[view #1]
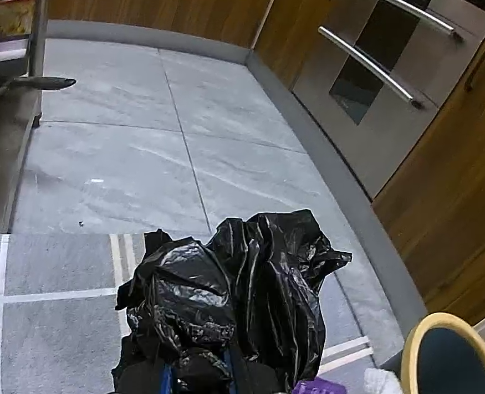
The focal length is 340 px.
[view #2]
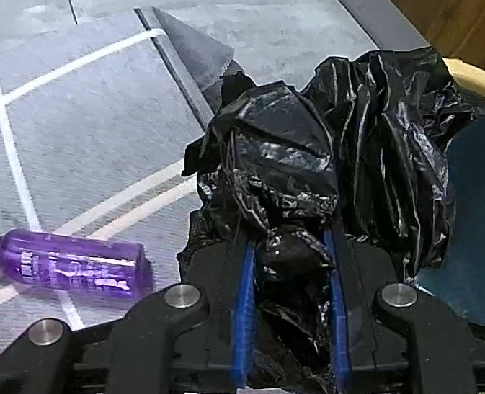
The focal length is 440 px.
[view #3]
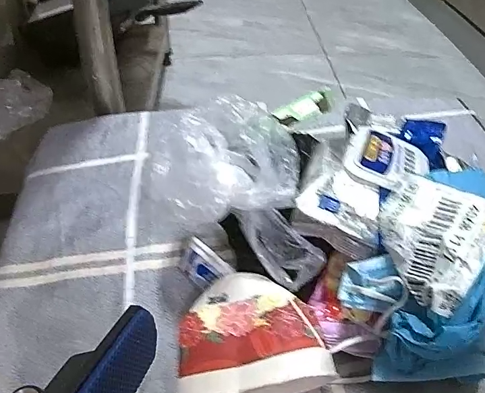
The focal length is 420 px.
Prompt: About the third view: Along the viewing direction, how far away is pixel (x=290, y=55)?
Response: 104.2 cm

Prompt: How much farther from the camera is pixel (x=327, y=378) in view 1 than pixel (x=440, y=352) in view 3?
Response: 13.8 cm

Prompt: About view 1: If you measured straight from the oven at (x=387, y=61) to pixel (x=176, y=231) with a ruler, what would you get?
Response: 73.1 cm

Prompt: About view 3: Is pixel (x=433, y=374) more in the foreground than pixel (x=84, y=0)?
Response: Yes

